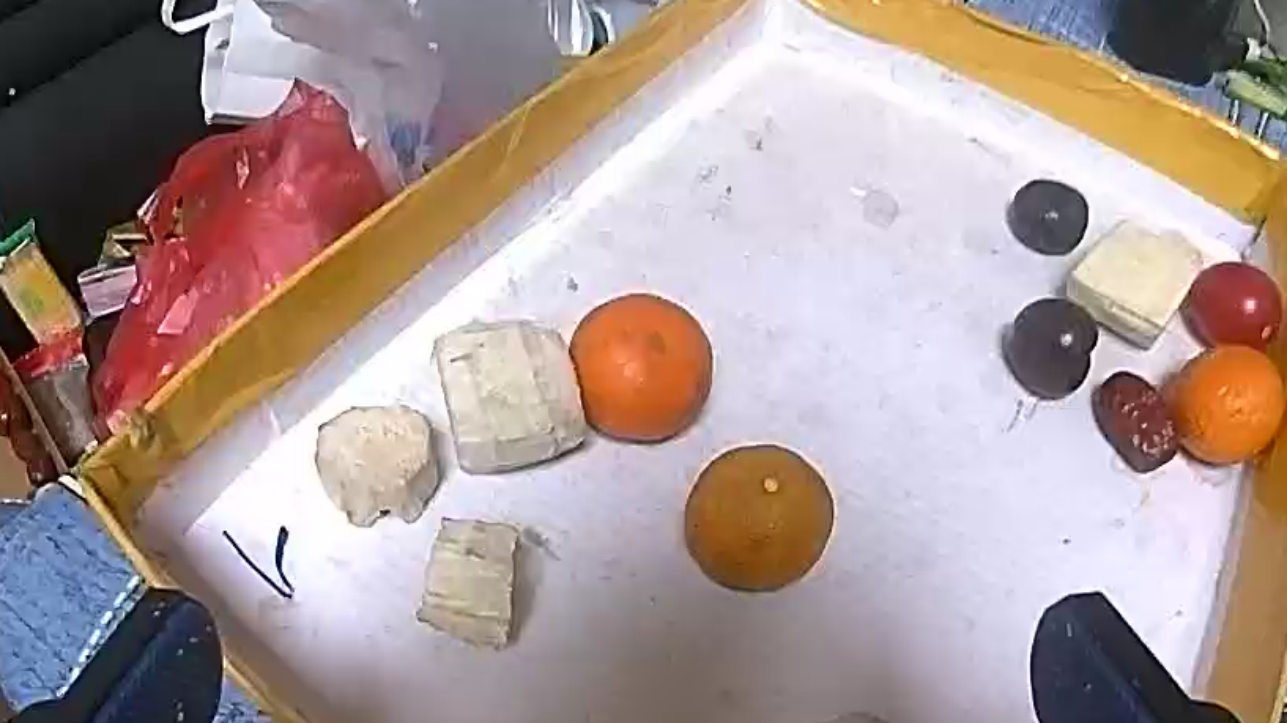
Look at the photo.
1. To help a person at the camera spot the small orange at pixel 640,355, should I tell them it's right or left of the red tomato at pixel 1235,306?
Left.
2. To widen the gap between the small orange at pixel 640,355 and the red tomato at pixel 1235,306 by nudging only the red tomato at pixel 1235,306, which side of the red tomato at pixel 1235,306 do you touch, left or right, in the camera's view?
Left.
